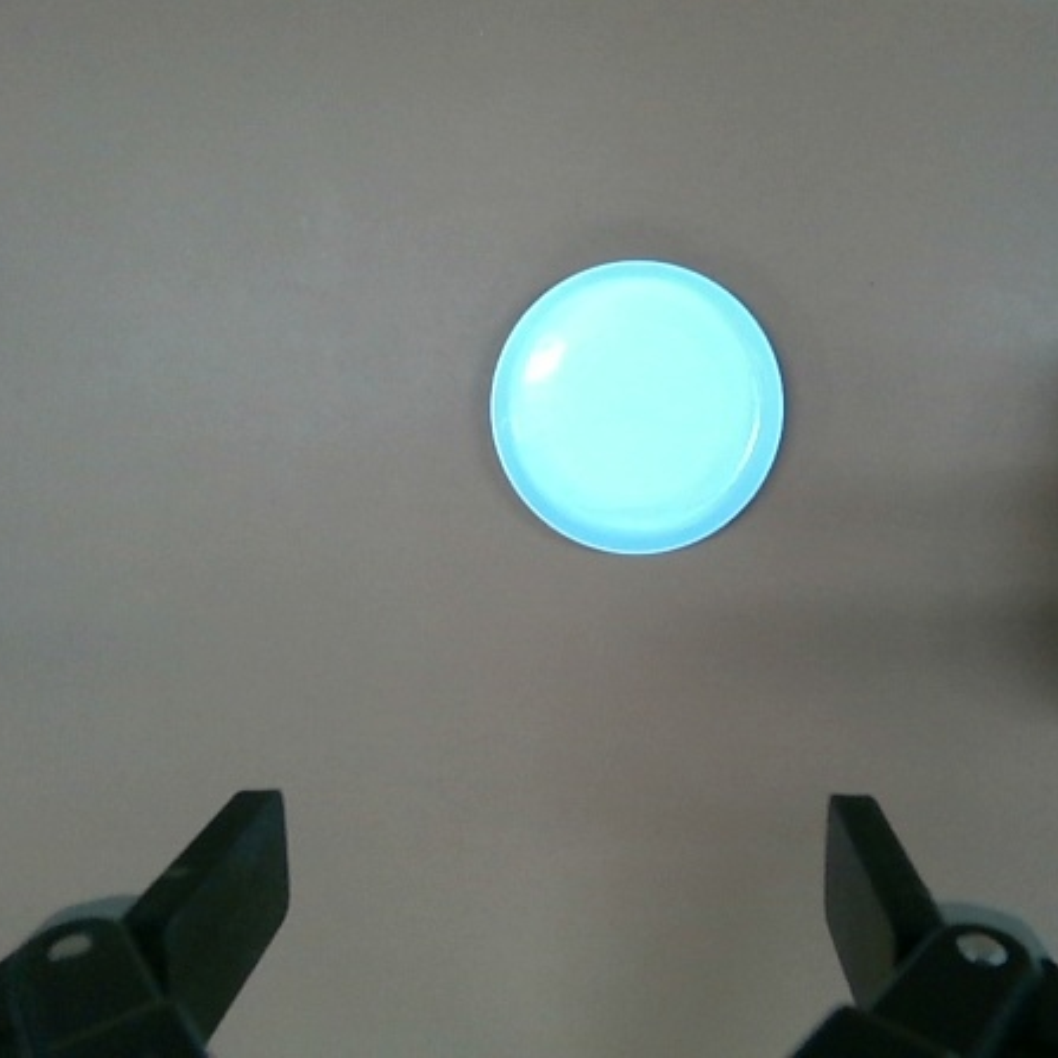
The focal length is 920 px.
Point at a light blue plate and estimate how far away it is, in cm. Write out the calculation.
Position in the image: (640, 394)
Opposite edges: (491, 407), (782, 407)
Size in the image = 782 - 491 = 291 px
Physical size ~ 18.6 cm
Depth = focal length * physical size / size in the image = 920 * 18.6 / 291 = 58.8 cm
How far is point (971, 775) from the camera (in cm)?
61.9
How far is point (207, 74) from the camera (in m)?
0.584
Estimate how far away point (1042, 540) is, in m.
0.602
